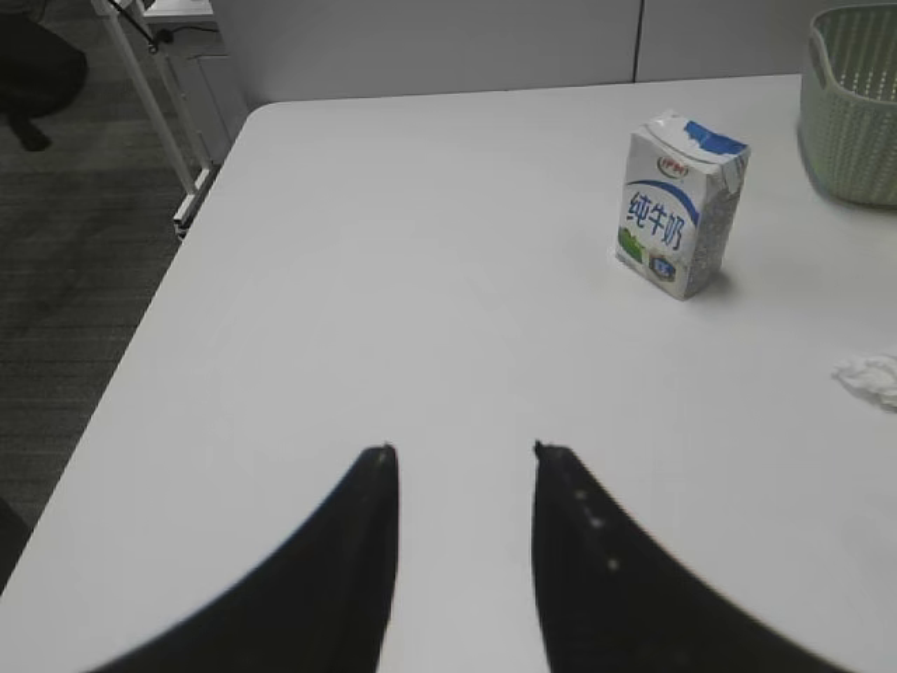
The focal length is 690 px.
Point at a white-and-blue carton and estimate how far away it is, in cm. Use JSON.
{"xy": [677, 208], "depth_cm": 42.5}
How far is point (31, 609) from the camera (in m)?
0.354
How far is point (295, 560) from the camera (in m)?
0.081
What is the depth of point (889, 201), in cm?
51.0
